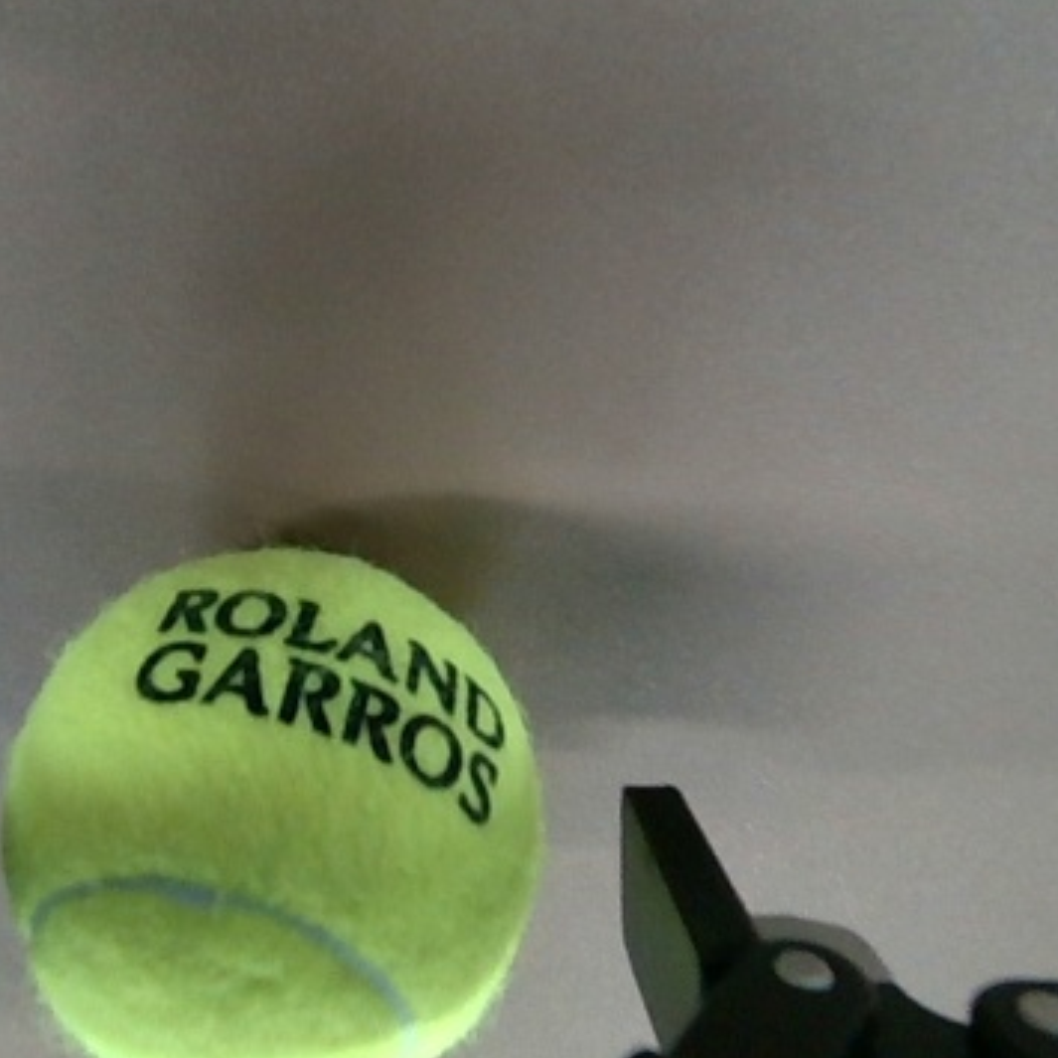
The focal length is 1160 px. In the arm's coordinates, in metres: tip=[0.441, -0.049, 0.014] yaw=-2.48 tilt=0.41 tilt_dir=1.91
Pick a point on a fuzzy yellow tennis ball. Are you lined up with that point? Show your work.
Fuzzy yellow tennis ball: pixel (272, 794)
Going straight down, the gripper lands at: (322, 716)
Error right in the picture ≈ 0.004 m
Error up in the picture ≈ 0.040 m (measured in the arm's xy plane; from this camera angle, the point appears below the landing spot)
Picture right, in the arm's axes = (cos(yaw), sin(yaw)) = (cos(-2.48), sin(-2.48)) = (-0.789, -0.614)
Picture up, in the arm's axes = (-sin(yaw), cos(yaw)) = (0.614, -0.789)
Move = error right × picture right + error up × picture up = 0.004 × (-0.789, -0.614) + 0.040 × (0.614, -0.789) = (0.021, -0.034) m
Goal = tip + move = (0.441, -0.049) + (0.021, -0.034) = (0.462, -0.083) m
Length of the move = √(0.021² + (-0.034)²) = 0.040 m
Lined up (within 0.02 m)? 0.040 ≥ 0.02, so no
